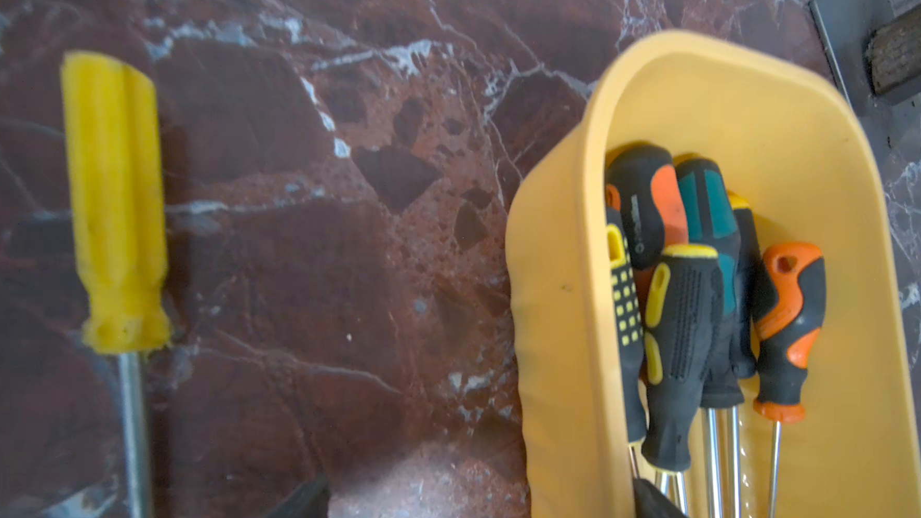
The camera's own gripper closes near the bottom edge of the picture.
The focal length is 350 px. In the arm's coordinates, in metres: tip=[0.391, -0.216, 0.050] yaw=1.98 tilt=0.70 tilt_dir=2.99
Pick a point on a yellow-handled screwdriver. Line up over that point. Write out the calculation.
Yellow-handled screwdriver: at (113, 206)
Spot straight below the gripper: (431, 457)
Offset right in the image ≈ -0.087 m
Offset up in the image ≈ 0.070 m
Image right, in the arm's axes = (cos(yaw), sin(yaw)) = (cos(1.98), sin(1.98)) = (-0.398, 0.917)
Image up, in the arm's axes = (-sin(yaw), cos(yaw)) = (-0.917, -0.398)
Move = offset right × image right + offset up × image up = -0.087 × (-0.398, 0.917) + 0.070 × (-0.917, -0.398) = (-0.030, -0.108) m
Target = tip + move = (0.391, -0.216) + (-0.030, -0.108) = (0.361, -0.324) m
Distance to move = √((-0.030)² + (-0.108)²) = 0.112 m
Lined up before moving (within 0.02 m)? 0.112 ≥ 0.02, so no
